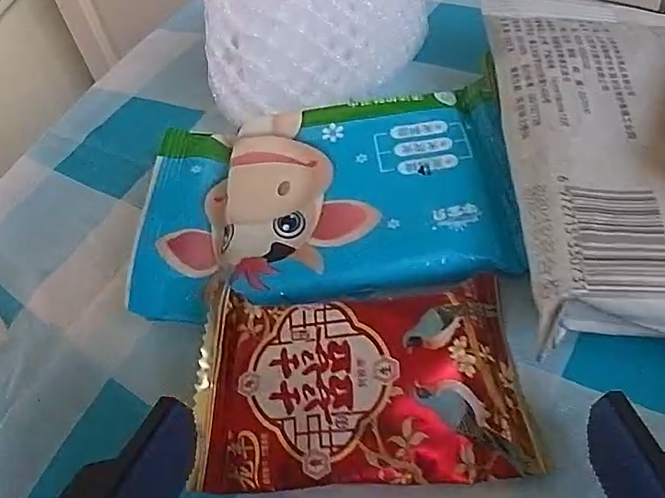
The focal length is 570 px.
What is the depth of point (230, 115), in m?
0.200
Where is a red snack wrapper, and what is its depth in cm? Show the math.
Location: (367, 389)
Opposite edges: (198, 393), (518, 378)
Size in pixels = sqrt((518 - 198)**2 + (393 - 378)**2) = 320 px
Actual size ~ 7.4 cm
Depth = focal length * actual size / size in pixels = 570 * 7.4 / 320 = 13.2 cm
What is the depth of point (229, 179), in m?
0.169
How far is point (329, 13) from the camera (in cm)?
18.5
